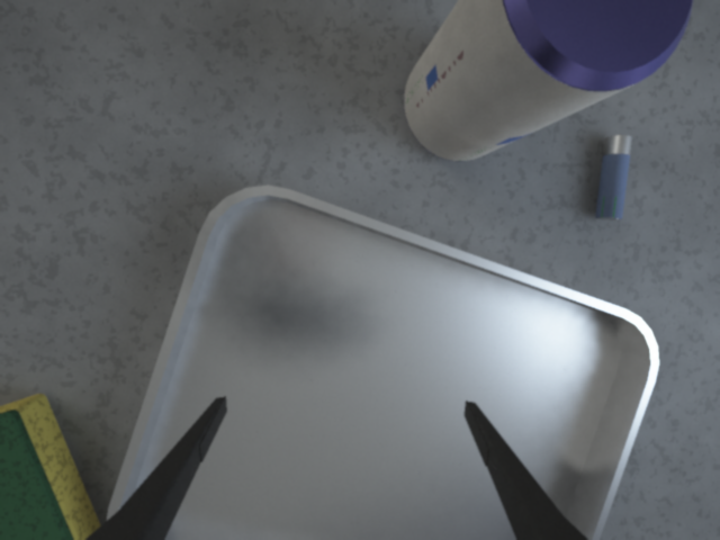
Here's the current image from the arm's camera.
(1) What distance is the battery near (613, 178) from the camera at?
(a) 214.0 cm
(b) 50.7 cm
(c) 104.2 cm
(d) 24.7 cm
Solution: (d)
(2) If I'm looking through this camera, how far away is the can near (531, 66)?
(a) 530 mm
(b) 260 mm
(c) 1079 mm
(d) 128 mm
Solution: (d)
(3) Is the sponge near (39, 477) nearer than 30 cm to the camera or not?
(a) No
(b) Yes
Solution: (b)
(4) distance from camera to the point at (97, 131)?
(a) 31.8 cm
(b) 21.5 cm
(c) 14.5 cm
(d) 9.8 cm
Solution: (b)
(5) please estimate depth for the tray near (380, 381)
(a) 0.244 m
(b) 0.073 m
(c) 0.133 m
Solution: (a)
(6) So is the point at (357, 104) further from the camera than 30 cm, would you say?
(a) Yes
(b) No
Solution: (b)
